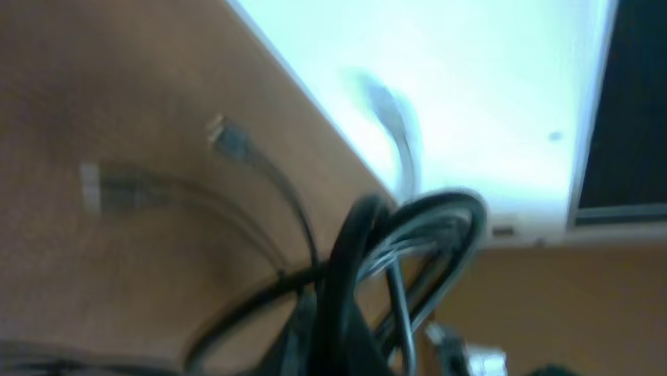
What depth would a depth sensor at the camera report for point column 78, row 185?
1. 14.3 cm 2. 8.5 cm 3. 24.2 cm
=> 3
What depth would a depth sensor at the camera report for point column 583, row 235?
1. 187.6 cm 2. 24.1 cm 3. 94.6 cm 4. 47.7 cm
=> 3
What depth would a depth sensor at the camera report for point column 27, row 196?
1. 7.6 cm 2. 12.8 cm 3. 21.6 cm 4. 4.5 cm
=> 3
What depth would a depth sensor at the camera report for point column 147, row 315?
1. 58.5 cm 2. 27.4 cm
=> 2
What depth would a depth sensor at the camera report for point column 363, row 45?
1. 27.4 cm 2. 44.1 cm
=> 2
What depth would a depth sensor at the camera report for point column 94, row 304?
1. 24.2 cm 2. 11.3 cm
=> 1
